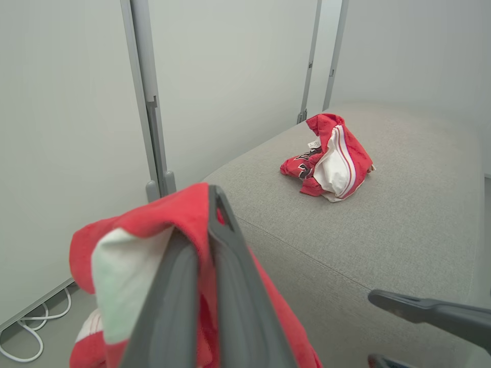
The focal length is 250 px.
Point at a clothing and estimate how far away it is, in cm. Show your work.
Location: (333, 167)
Endpoints: (302, 184), (351, 134)
Span in the image = sqrt((351 - 302)^2 + (184 - 134)^2) = 70 px
Physical span: about 14.1 cm
Depth = focal length * physical span / span in the image = 250 * 14.1 / 70 = 50.4 cm
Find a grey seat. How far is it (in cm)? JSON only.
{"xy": [393, 240], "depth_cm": 39.7}
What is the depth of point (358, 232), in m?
0.417
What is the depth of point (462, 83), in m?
0.987
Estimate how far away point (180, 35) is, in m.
0.719
